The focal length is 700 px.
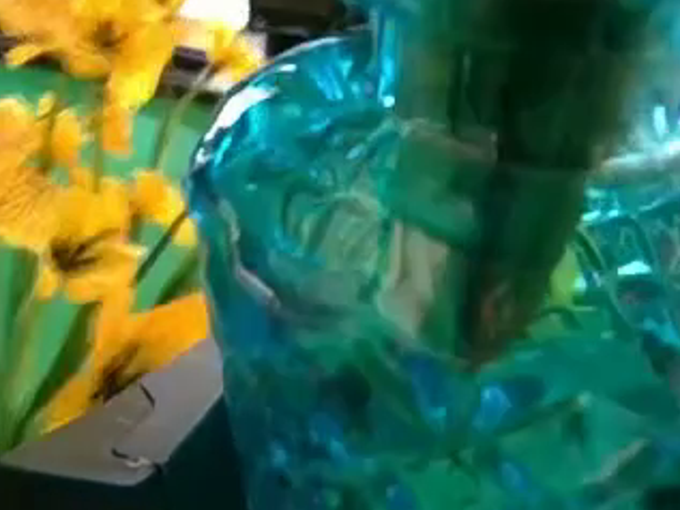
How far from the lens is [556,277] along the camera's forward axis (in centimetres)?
5.9

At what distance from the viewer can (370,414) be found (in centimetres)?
6.4

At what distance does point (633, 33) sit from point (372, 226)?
2.7 centimetres

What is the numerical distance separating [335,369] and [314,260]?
0.033ft

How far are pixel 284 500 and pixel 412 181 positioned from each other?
0.037 meters

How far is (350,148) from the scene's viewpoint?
6.5cm

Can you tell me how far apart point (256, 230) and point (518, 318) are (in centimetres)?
2.5

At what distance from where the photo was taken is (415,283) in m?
0.061

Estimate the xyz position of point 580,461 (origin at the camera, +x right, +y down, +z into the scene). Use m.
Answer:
(0.021, 0.018, 0.061)

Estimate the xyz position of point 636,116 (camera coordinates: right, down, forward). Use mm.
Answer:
(24, -11, 55)

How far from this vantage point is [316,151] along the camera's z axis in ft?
0.218

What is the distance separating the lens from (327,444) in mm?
68

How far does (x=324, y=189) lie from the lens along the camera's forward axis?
2.54 inches

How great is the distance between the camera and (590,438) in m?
0.060

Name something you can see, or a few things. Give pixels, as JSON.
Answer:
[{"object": "blue glass vase", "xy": [550, 318]}]
